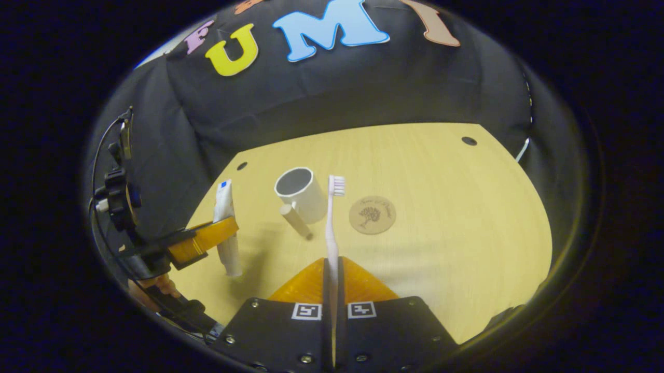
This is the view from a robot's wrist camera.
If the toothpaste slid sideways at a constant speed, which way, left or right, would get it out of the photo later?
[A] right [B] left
A
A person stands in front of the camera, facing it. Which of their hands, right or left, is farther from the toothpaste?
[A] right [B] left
B
